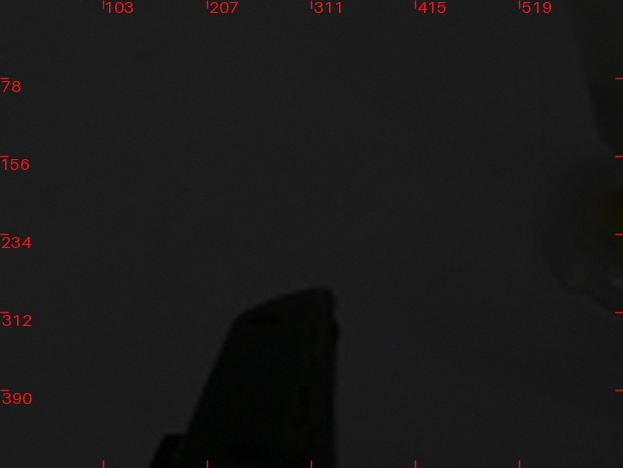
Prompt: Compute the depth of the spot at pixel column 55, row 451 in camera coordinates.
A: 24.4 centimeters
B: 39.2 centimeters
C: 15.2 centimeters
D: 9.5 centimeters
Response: C

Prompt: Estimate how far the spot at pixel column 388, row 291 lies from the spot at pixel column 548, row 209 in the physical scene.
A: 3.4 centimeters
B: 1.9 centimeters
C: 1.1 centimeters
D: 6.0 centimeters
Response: A

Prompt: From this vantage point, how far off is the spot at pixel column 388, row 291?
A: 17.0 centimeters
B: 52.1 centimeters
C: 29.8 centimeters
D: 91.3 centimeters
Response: A

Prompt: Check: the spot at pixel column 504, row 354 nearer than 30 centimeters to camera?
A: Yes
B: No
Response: A

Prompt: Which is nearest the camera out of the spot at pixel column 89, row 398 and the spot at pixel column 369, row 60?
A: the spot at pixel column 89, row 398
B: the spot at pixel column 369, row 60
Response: A

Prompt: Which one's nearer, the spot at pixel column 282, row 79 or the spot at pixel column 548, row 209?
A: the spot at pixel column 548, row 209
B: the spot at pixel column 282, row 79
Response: A

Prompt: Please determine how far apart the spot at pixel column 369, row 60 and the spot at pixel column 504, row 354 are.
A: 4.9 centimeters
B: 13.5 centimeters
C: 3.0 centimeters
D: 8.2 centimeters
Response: D

